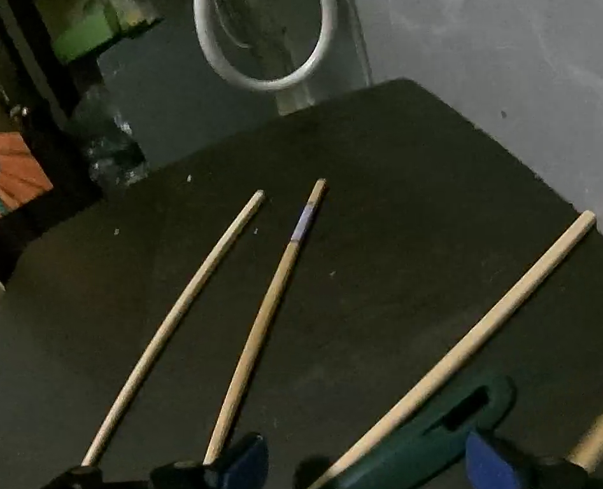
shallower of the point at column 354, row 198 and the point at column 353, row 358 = point at column 353, row 358
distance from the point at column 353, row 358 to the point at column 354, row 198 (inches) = 5.2
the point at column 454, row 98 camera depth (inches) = 14.6
